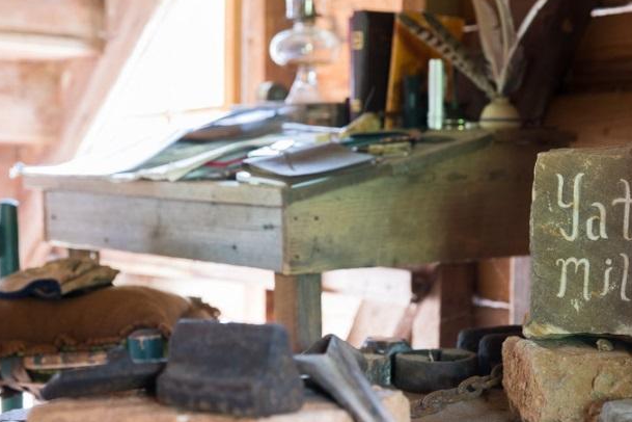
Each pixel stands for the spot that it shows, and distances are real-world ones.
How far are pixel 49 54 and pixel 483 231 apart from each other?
2.16 m

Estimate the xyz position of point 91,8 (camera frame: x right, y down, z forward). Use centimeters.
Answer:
(-85, -76, 406)

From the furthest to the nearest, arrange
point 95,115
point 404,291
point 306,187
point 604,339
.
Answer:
1. point 95,115
2. point 404,291
3. point 306,187
4. point 604,339

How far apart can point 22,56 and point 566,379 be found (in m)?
3.05

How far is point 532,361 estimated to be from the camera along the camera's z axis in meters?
1.77

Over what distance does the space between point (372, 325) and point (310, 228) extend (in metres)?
1.31

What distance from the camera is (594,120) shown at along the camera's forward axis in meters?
2.90

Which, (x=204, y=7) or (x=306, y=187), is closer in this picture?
(x=306, y=187)

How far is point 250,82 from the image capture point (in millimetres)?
3947

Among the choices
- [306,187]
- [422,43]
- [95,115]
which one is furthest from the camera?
[95,115]

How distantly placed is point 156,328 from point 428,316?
44.4 inches

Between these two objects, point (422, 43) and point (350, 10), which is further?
point (350, 10)

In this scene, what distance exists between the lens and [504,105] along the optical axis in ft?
8.66

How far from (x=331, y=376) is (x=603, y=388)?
68 centimetres

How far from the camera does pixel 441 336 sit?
336 centimetres

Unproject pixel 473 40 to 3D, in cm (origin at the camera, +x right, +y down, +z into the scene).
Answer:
(48, -52, 325)

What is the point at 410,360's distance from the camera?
2.17m

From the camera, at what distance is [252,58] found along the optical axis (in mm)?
3907

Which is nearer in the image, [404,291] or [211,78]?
[404,291]

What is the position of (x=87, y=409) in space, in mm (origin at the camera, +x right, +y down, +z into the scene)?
(-262, 227, 1234)

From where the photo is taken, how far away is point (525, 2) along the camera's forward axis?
287 cm

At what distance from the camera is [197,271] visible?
433 centimetres

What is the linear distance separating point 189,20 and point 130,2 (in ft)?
2.70
